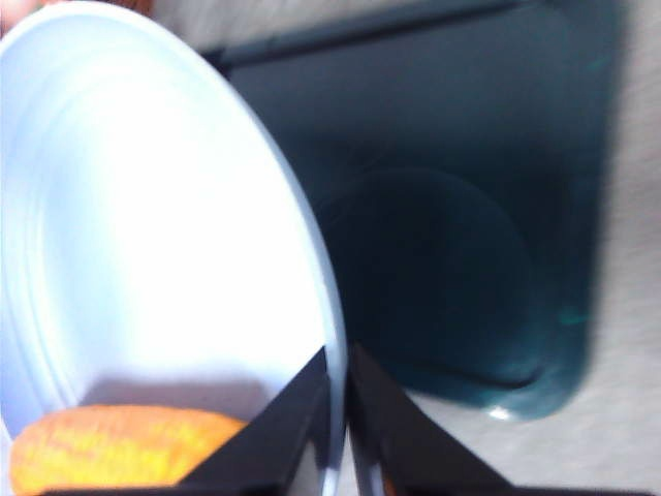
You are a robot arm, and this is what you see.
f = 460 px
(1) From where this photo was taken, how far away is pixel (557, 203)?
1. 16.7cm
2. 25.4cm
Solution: 1.
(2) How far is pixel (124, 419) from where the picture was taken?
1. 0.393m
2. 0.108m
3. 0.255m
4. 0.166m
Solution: 4.
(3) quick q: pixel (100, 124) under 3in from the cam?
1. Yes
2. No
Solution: 2.
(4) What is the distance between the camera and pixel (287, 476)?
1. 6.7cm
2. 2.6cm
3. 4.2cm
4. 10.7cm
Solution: 1.
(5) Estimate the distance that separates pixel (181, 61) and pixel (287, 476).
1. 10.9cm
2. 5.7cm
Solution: 1.
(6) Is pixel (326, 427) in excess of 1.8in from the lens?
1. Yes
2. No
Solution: 1.
